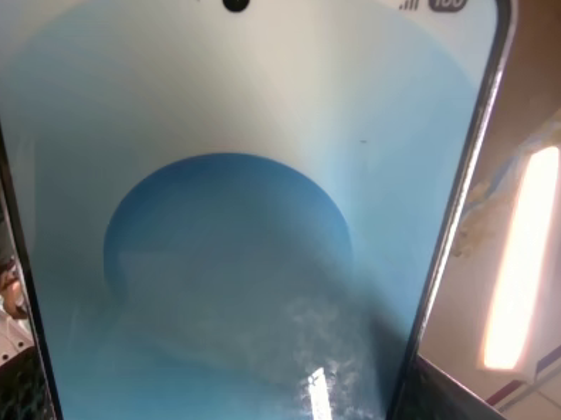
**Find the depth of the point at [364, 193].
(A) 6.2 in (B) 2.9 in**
B

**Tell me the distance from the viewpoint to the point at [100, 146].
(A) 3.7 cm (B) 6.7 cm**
B

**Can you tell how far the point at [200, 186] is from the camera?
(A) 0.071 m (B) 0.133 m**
A

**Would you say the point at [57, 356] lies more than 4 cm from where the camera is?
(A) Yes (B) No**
A

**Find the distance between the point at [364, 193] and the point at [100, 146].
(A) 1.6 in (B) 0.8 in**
A

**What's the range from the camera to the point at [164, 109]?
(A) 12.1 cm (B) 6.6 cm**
B

